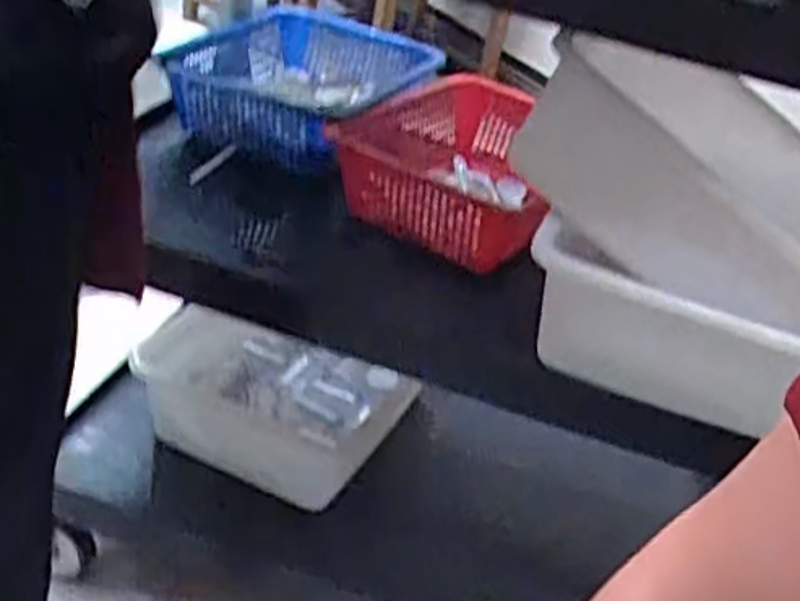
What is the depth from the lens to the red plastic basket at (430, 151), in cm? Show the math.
Edges: (346, 203), (548, 204)
Physical size across the line of sight ≈ 24.3 cm
Apparent size = √((548 − 346)² + (204 − 203)²) = 202 px
Focal length ≈ 960 px
Depth = focal length × physical size / apparent size = 960 × 24.3 / 202 = 115.5 cm
